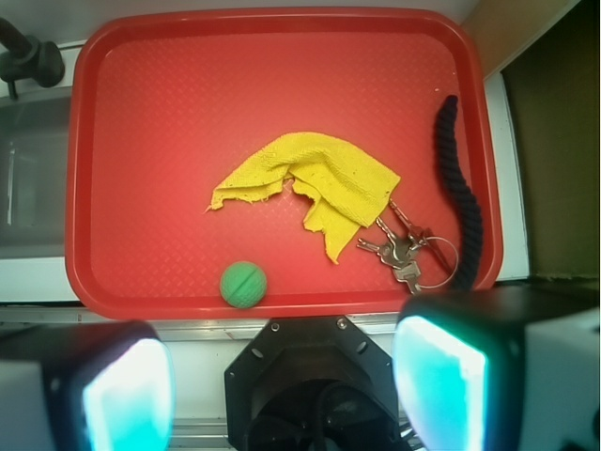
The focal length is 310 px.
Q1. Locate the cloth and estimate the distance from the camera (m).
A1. (324, 178), 0.299 metres

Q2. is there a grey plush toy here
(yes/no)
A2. No.

